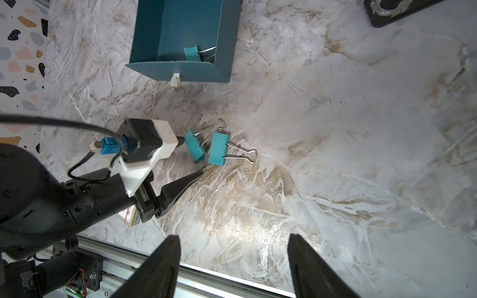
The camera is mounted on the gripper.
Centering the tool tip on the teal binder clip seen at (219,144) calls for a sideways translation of 0.028 meters left.
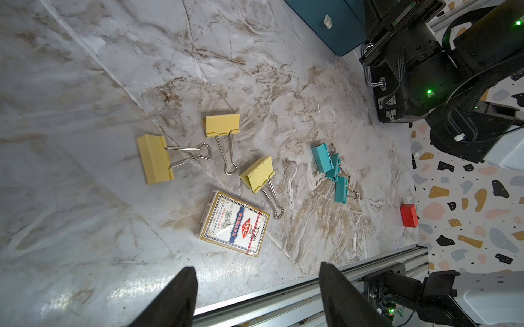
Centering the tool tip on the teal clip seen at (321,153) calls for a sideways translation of 0.119 meters right.
